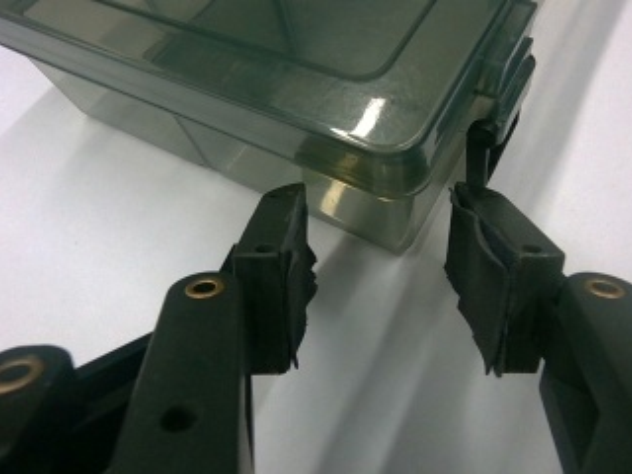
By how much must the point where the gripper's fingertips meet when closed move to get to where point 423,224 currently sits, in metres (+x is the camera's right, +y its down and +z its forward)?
(0.010, -0.006, 0.003)

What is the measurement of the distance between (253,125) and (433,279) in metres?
0.06

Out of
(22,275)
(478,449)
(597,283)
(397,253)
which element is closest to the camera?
(597,283)

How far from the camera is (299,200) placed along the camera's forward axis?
9.1cm

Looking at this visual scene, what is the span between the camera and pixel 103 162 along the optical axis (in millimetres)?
146

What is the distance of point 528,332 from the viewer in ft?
0.21

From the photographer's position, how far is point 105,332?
116mm

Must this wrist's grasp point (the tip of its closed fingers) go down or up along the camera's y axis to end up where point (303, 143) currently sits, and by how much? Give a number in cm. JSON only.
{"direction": "up", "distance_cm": 2.0}

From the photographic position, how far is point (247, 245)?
0.250 ft

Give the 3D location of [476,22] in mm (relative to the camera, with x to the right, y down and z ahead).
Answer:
(32, -43, 83)

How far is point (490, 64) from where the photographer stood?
3.29 inches

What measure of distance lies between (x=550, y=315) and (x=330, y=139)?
0.05 m

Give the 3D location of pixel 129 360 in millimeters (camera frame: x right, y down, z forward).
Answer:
(-29, 19, 69)

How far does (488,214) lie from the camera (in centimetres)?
7.6

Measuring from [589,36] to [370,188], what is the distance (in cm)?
11.3

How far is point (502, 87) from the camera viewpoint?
0.09 meters

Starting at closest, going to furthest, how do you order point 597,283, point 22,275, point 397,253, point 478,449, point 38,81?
1. point 597,283
2. point 478,449
3. point 397,253
4. point 22,275
5. point 38,81

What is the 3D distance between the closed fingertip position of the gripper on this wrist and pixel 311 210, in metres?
0.02

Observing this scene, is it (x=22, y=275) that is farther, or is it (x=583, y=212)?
(x=22, y=275)

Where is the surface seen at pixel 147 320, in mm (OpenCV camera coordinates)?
(-44, 22, 116)

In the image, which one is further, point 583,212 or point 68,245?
point 68,245

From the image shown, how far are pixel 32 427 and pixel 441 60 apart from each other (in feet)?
0.28

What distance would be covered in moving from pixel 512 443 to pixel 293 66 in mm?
89

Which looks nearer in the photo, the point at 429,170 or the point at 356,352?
the point at 429,170

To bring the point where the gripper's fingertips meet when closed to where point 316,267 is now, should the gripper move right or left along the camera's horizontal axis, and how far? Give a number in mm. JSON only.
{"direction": "left", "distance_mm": 19}

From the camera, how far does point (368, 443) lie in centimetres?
9.2

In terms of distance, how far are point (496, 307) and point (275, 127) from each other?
0.05 meters
